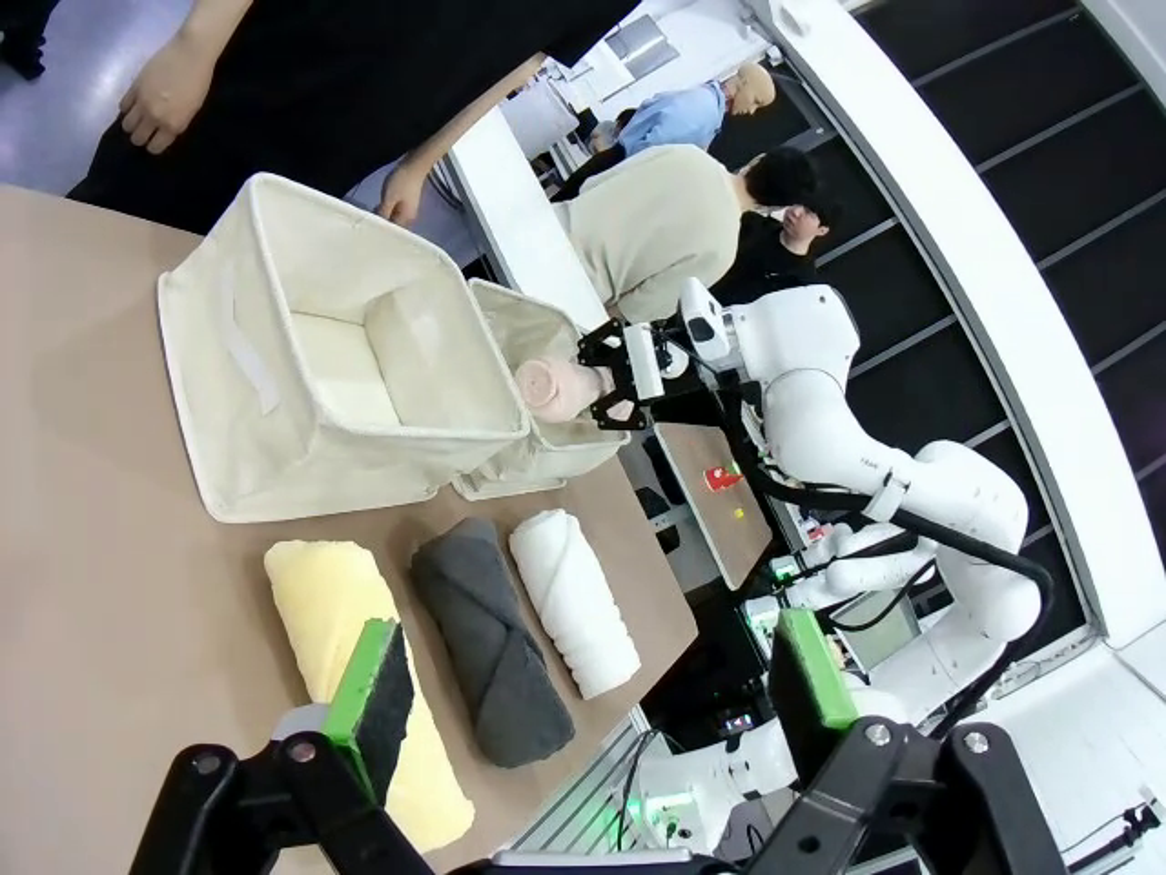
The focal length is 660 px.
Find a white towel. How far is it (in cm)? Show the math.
Pixel: (574, 598)
Opposite edges: (535, 514), (612, 687)
Apparent span = sqrt((612 - 535)**2 + (687 - 514)**2) = 189 px
Real span ~ 21.0 cm
Distance from the camera = focal length * real span / apparent span = 660 * 21.0 / 189 = 73.3 cm
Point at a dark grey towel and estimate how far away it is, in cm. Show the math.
Pixel: (487, 629)
Opposite edges: (450, 661), (528, 630)
Apparent span = sqrt((528 - 450)**2 + (661 - 630)**2) = 84 px
Real span ~ 7.2 cm
Distance from the camera = focal length * real span / apparent span = 660 * 7.2 / 84 = 56.6 cm
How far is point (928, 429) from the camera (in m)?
4.037
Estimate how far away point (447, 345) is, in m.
0.644
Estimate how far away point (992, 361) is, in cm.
366.5
